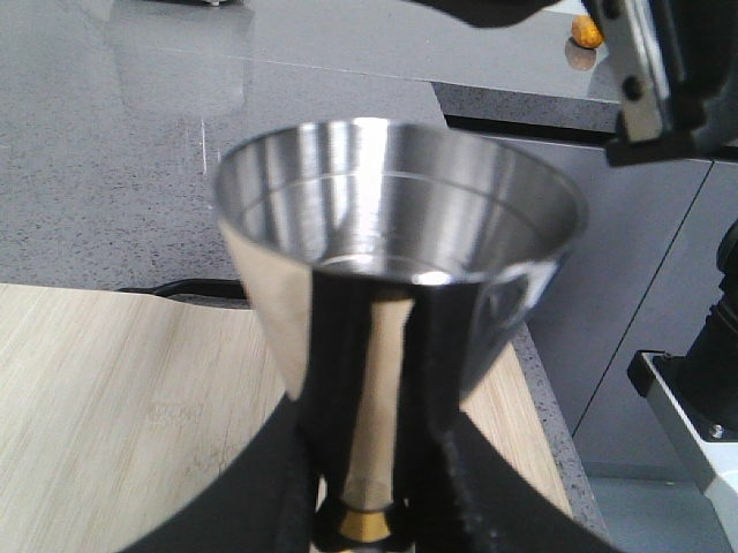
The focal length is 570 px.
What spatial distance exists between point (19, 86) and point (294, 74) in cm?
26.9

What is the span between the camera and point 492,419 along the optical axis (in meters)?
0.240

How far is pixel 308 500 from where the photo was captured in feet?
0.237

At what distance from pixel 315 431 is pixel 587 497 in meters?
0.203

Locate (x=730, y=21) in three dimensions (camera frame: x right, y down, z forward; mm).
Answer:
(61, -39, 97)

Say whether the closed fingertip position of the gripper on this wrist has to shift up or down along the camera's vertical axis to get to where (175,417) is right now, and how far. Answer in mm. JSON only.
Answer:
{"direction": "down", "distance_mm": 31}

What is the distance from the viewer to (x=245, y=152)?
0.097 meters

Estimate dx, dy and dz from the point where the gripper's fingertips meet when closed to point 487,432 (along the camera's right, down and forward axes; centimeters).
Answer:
(4.9, 4.0, 11.8)

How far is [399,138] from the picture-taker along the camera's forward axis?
11.4cm

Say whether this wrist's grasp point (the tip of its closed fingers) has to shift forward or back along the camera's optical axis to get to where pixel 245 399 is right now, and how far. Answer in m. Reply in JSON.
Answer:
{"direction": "forward", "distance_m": 0.117}

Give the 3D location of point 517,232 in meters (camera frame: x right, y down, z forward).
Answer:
(0.027, -0.004, 0.103)

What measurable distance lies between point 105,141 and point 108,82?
13.3cm

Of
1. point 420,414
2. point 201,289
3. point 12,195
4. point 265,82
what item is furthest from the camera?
point 265,82

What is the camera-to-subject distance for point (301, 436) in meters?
0.083

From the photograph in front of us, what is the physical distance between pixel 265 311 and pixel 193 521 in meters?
0.025

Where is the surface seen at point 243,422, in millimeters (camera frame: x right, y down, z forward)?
(-50, 66, 225)

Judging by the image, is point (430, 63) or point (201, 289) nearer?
point (201, 289)

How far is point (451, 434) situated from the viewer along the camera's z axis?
0.262 feet

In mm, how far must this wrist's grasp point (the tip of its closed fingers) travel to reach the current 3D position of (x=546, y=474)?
137

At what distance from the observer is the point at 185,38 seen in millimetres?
695

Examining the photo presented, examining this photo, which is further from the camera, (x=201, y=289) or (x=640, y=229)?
(x=640, y=229)

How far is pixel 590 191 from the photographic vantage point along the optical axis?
807 millimetres

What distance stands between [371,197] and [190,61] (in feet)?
1.923

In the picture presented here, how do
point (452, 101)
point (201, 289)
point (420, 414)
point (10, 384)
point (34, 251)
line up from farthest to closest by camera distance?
point (452, 101) → point (34, 251) → point (201, 289) → point (10, 384) → point (420, 414)

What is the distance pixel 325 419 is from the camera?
0.075m

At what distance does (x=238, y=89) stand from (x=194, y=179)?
0.200m

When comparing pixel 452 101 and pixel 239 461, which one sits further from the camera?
pixel 452 101
